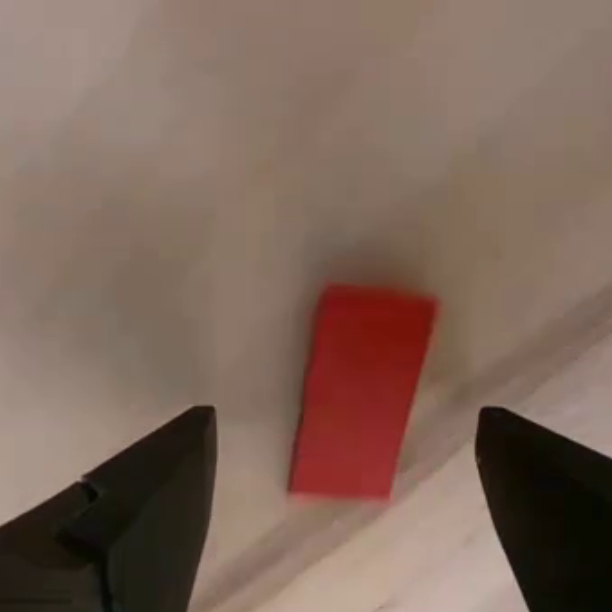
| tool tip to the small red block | 8 mm. |
